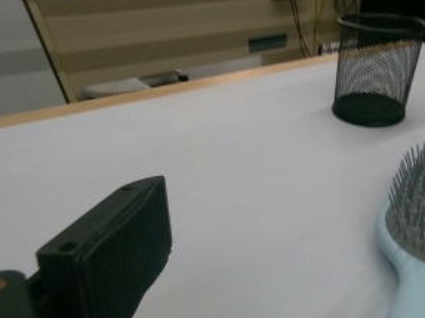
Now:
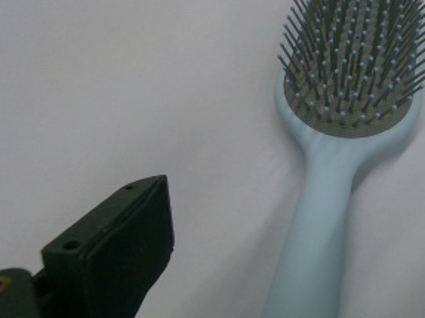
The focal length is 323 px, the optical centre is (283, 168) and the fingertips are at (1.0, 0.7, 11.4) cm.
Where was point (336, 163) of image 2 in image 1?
out of view
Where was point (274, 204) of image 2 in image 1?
[364, 312]
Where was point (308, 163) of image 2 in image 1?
[401, 280]
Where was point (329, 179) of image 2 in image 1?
[420, 295]
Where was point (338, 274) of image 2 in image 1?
out of view
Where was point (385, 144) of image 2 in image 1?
out of view
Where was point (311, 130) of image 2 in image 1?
[406, 254]
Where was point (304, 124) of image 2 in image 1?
[400, 249]
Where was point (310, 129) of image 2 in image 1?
[405, 253]
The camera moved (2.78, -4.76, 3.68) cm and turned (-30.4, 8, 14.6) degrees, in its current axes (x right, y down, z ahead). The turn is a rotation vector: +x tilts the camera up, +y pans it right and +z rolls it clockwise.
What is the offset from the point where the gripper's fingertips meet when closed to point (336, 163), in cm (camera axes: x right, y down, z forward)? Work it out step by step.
In image 1: out of view, so can't triangulate
Depth by eye ≈ 14.2 cm
Right of the camera = (x - centre x) * depth / focal length = (336 - 283) * 14.2 / 323 = 2.3 cm
Down from the camera = (y - centre y) * depth / focal length = (163 - 168) * 14.2 / 323 = -0.2 cm
Offset = (right, down, depth) - fingertips = (2.3, -0.2, 14.2) - (1.0, 0.7, 11.4) = (1.3, -0.9, 2.8) cm
Between the fingers? no
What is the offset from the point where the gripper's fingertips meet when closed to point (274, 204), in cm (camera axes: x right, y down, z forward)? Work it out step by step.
In image 1: (364, 312)
Lens distortion: small
Corrected for the turn = (364, 312) rotated by (30.4, -8, -14.6) degrees = (322, 115)
Parallax in y = 115 - 204 = -89 px
Pixels from centre = 115 - 168 = -53 px
Depth = (focal length * move down - pixels from centre * move ahead) / parallax = (323 * (-4.76) - (-53) * 3.68) / (-89) = (-1537.48 - (-195.04)) / (-89) = -1342.44 / (-89) = 15.1 cm
Right of the camera = (x - centre x) * depth / focal length = (274 - 283) * 15.1 / 323 = -0.4 cm
Down from the camera = (y - centre y) * depth / focal length = (204 - 168) * 15.1 / 323 = 1.7 cm
Offset = (right, down, depth) - fingertips = (-0.4, 1.7, 15.1) - (1.0, 0.7, 11.4) = (-1.4, 1.0, 3.7) cm
Between the fingers? no
